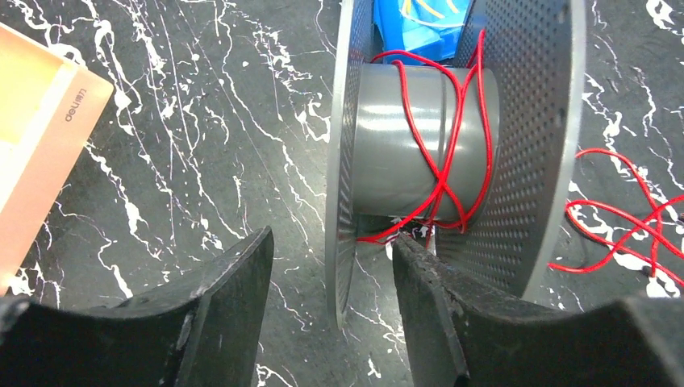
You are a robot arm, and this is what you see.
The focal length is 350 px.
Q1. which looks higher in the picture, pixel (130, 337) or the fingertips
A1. The fingertips are higher in the picture.

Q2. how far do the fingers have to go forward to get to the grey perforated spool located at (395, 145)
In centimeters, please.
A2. It's 3.3 cm.

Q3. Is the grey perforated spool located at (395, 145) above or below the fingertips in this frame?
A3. In the frame, the grey perforated spool located at (395, 145) is above the fingertips.

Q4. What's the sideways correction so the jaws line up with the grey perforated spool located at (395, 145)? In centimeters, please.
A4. Maybe 2.9 cm to the right.

